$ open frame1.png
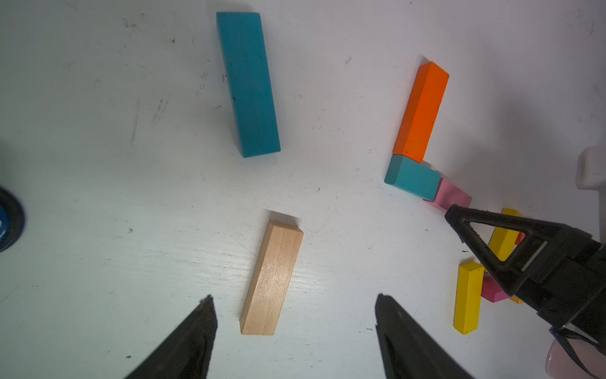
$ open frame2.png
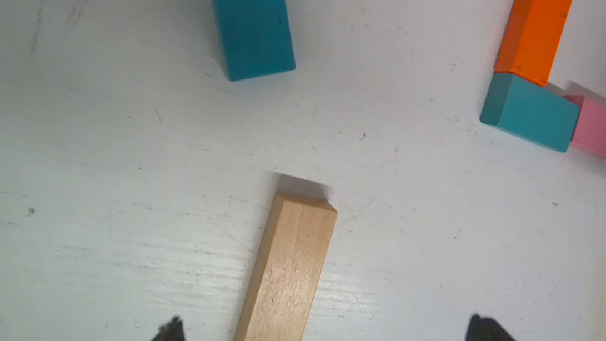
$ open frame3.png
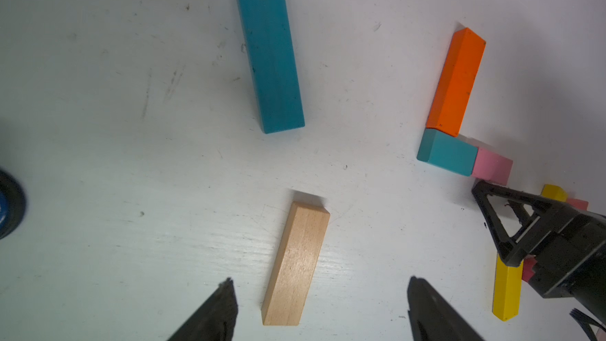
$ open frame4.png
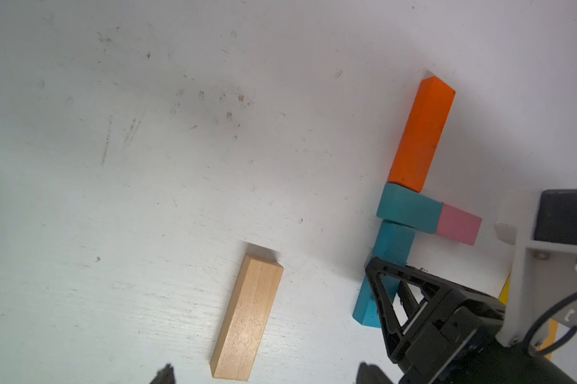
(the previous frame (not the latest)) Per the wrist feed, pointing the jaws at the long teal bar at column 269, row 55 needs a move up.
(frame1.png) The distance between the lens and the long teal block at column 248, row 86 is 15 cm.
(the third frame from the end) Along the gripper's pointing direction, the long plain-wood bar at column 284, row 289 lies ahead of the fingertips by 6 cm.
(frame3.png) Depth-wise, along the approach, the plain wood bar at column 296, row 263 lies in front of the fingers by 6 cm.
